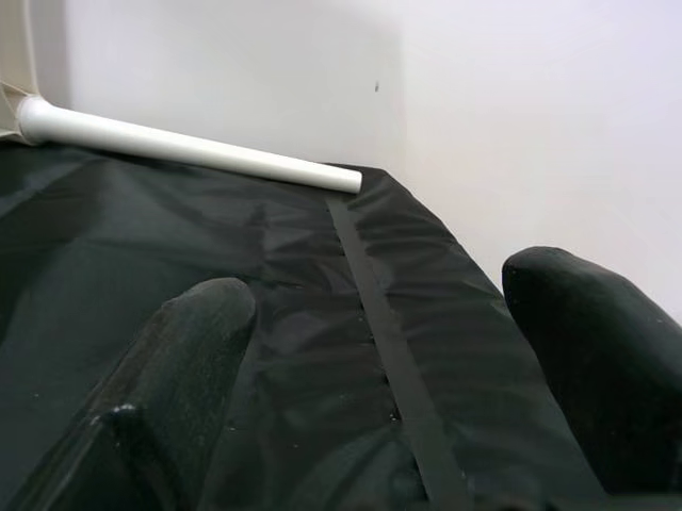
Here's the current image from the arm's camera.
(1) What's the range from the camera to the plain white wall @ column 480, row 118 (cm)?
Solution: 61.1 centimeters.
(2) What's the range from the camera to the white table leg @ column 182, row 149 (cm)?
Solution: 47.0 centimeters.
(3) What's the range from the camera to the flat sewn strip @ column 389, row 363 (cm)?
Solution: 22.1 centimeters.
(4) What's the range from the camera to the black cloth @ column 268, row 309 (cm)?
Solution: 25.5 centimeters.
